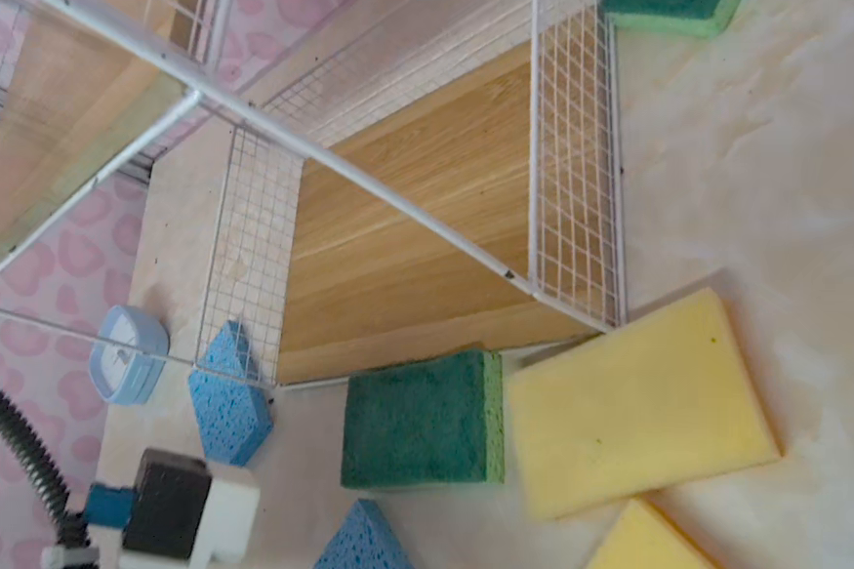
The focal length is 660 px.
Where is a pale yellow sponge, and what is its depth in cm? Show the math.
Pixel: (635, 414)
Edges: (517, 461), (747, 371)
Span in the image = √((747 - 517)² + (461 - 371)²) = 247 px
Physical span ≈ 11.6 cm
Depth = focal length · physical span / span in the image = 660 · 11.6 / 247 = 31.0 cm
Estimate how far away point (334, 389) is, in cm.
49.6
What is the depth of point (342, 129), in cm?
56.7
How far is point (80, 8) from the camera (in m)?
0.153
